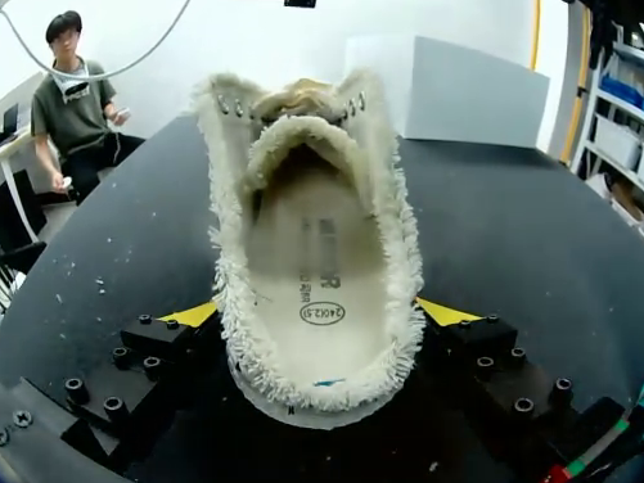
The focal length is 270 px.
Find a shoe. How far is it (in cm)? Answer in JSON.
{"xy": [318, 279], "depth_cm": 11.5}
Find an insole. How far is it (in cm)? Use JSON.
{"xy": [315, 251], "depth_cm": 12.7}
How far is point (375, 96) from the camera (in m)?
0.12
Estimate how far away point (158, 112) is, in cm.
139.0
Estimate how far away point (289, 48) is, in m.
1.30
